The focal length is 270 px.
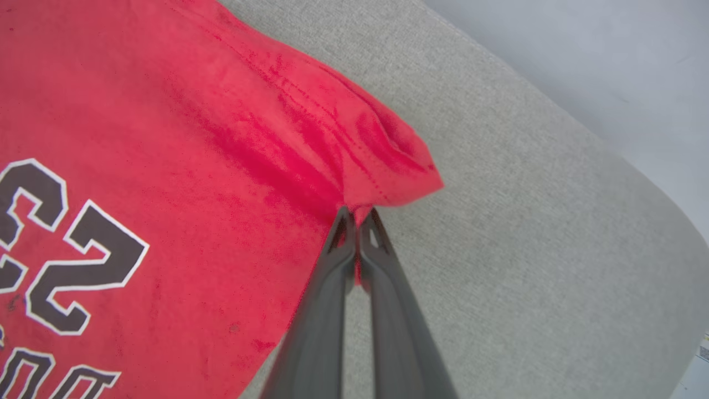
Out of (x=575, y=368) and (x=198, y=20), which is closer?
(x=198, y=20)

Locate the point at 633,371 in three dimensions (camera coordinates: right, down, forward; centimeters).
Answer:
(24.8, 15.6, 21.8)

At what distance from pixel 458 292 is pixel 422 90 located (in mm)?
140

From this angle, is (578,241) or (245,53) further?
(578,241)

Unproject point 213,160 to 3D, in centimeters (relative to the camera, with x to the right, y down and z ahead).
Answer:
(-8.5, -2.1, 16.5)

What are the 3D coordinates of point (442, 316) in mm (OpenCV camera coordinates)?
(62, 83, 184)

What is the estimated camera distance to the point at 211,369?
0.168m

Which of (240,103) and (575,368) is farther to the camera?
(575,368)

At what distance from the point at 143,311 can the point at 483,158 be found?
24.3 centimetres

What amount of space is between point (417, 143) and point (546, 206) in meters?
0.113

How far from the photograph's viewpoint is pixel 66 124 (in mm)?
154

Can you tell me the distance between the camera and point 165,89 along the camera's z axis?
6.30 inches

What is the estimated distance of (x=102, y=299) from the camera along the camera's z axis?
156 millimetres

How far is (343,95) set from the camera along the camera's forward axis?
0.524 feet

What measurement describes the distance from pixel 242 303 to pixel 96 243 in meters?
0.094

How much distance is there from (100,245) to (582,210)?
330 mm

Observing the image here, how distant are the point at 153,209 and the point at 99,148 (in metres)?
0.048

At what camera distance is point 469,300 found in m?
0.186

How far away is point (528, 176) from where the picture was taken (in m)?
0.193

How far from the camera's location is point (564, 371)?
203mm

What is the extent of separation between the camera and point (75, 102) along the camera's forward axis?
15.4cm
